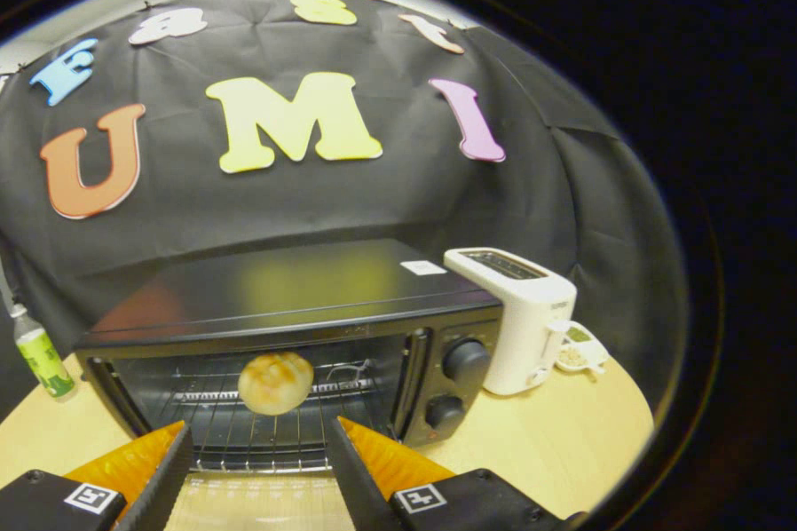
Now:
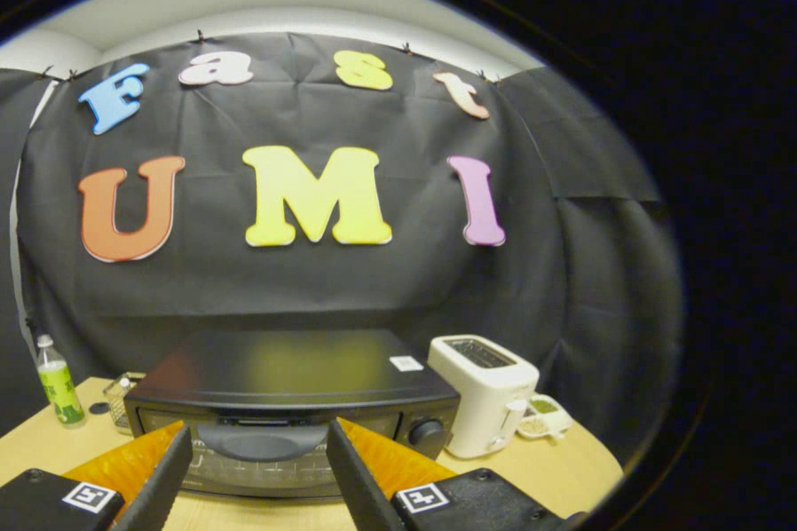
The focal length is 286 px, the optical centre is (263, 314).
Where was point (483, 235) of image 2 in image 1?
[481, 151]
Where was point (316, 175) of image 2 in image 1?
[288, 98]
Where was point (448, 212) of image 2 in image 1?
[440, 128]
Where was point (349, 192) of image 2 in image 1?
[327, 111]
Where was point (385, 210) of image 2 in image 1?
[370, 126]
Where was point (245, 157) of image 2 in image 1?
[209, 92]
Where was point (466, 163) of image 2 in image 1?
[450, 86]
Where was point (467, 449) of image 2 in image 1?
[505, 384]
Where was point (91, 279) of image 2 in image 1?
[66, 240]
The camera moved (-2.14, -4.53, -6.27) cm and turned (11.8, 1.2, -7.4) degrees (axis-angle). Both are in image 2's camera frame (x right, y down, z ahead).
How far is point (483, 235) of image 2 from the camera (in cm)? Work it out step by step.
Same point in image 1: (481, 151)
Lens distortion: too large to triangulate
Depth: about 57.8 cm
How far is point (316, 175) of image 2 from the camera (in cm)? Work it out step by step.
Same point in image 1: (288, 98)
Lens distortion: too large to triangulate
Depth: about 61.0 cm
